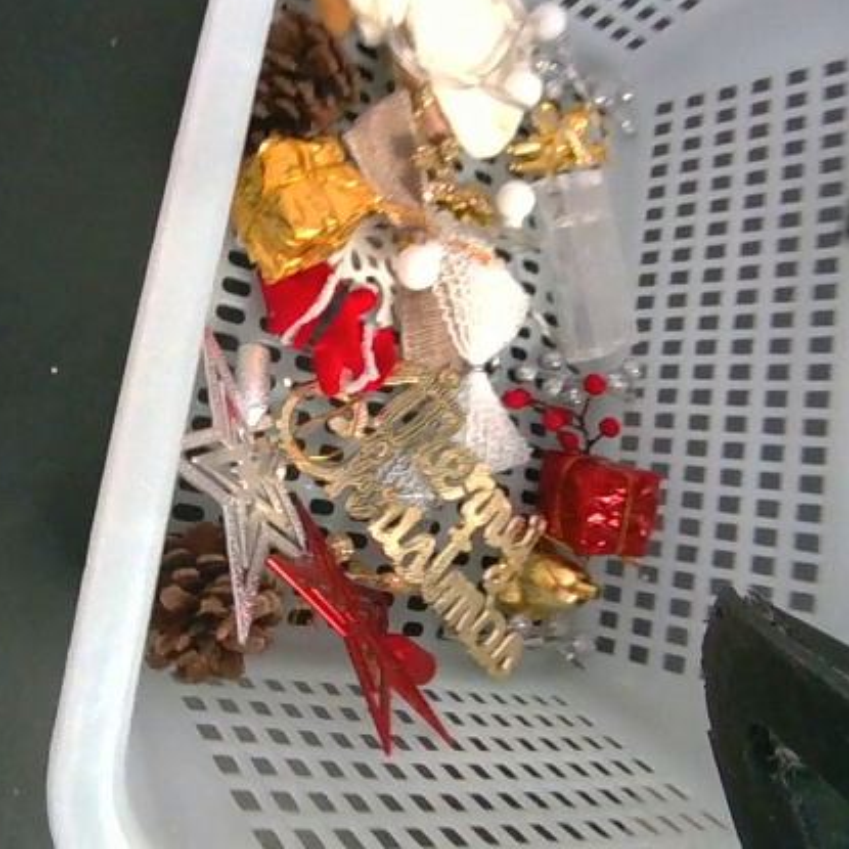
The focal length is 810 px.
For a narrow frame that holds only half the photo, left or right, which half should go in so the pinecone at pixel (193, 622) is excluded?
1: left
2: right
Answer: 2
Which one, the red gift at pixel (598, 502) or the silver star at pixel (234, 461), is not the leftmost of the two?
1: the red gift
2: the silver star
Answer: 1
The gripper is over the red gift at pixel (598, 502) and must go to the gold gift at pixel (301, 199). Which way across the image should it move, left or right?
1: left
2: right
Answer: 1
Would you be wrong to say the silver star is in neither the centre nor the right of the picture?
1: yes
2: no
Answer: 2
Pulling a blind down over this picture from the top, which disappears first: the pinecone or the silver star?
1: the pinecone
2: the silver star
Answer: 2
Which of the gold gift at pixel (301, 199) or the pinecone has the larger y coordinate if y increases downward in the image?
1: the gold gift
2: the pinecone
Answer: 2
